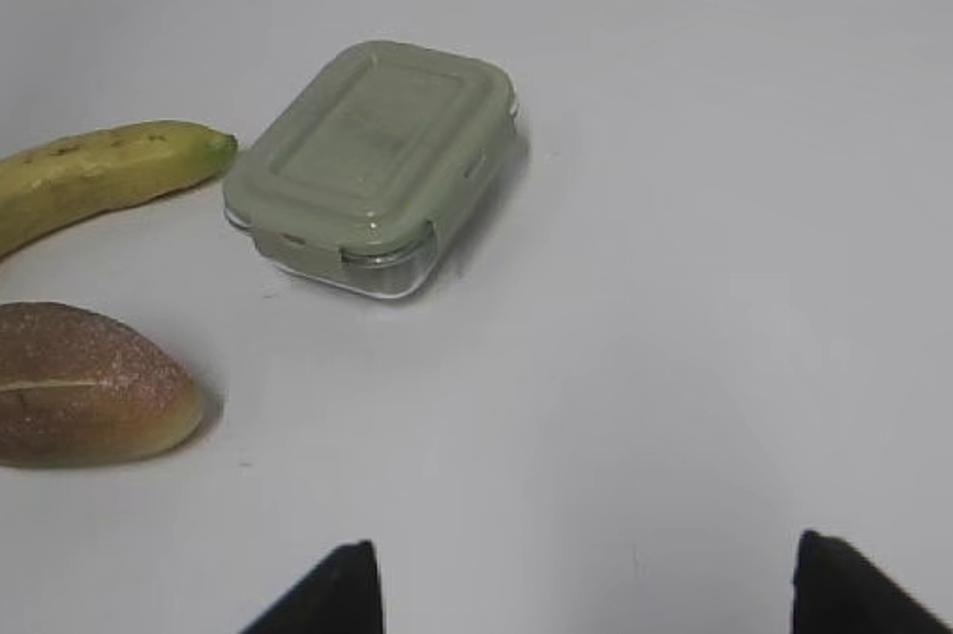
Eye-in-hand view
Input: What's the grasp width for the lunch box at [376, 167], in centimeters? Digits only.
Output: 10.7
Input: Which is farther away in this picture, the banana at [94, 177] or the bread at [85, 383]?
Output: banana
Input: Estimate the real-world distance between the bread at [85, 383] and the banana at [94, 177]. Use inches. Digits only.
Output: 6.4
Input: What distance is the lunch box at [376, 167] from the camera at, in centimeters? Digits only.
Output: 42.1
